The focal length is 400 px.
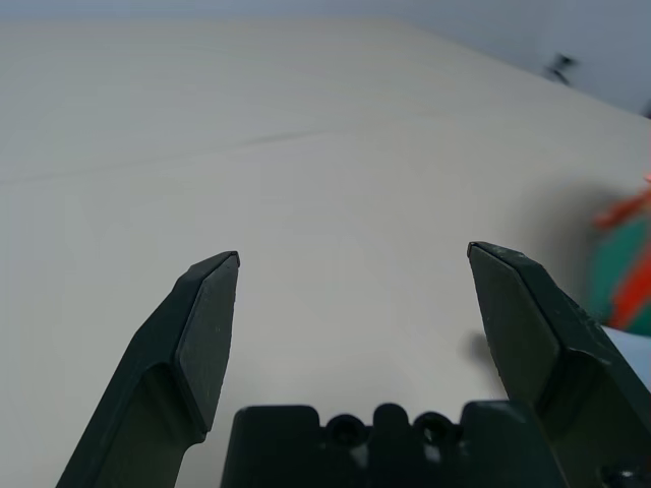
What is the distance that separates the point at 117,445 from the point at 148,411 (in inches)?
0.40

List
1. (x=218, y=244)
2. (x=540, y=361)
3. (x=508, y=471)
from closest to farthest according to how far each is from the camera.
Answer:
(x=508, y=471)
(x=540, y=361)
(x=218, y=244)

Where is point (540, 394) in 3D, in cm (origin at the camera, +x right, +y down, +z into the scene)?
(4.4, 3.1, 8.3)

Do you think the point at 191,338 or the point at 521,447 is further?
the point at 191,338

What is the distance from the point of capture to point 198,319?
91mm

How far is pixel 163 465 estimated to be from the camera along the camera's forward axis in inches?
3.09

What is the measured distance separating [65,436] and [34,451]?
0.012 meters

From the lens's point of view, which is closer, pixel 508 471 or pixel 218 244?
pixel 508 471

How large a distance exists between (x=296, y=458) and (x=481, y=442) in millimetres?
28

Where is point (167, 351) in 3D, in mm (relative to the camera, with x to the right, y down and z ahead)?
(-32, 21, 79)

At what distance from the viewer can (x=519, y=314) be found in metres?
0.094

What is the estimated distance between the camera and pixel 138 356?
3.08 inches

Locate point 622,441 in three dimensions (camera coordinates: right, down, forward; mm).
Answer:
(50, 33, 68)

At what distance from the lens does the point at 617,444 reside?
0.224 feet

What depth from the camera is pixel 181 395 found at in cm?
8.2

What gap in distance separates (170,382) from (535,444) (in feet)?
0.216

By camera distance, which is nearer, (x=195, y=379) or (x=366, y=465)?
(x=366, y=465)

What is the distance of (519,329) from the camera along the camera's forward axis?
93mm

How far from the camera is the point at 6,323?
217 millimetres

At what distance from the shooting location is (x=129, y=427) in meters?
0.069

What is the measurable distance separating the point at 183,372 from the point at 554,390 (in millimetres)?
75

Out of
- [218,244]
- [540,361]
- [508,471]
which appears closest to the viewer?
[508,471]

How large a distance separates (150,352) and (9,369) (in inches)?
6.95
